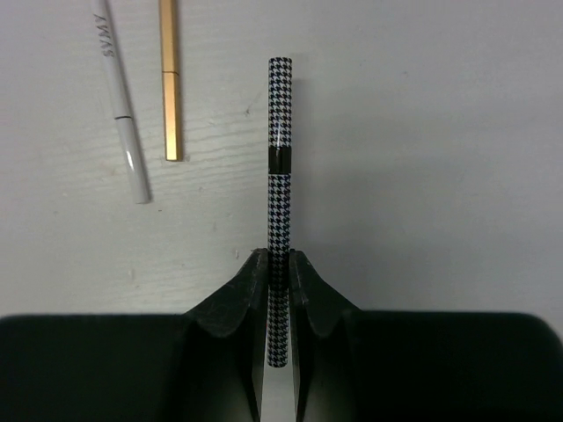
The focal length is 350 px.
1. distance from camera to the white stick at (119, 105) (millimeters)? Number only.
157
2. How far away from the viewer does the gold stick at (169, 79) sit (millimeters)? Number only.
156
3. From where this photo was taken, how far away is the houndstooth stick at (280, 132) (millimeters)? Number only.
138
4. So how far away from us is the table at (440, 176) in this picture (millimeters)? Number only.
162
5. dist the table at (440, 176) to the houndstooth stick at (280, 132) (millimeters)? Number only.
81
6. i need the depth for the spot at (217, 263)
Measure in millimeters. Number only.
167
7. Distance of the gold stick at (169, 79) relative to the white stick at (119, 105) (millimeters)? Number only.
26
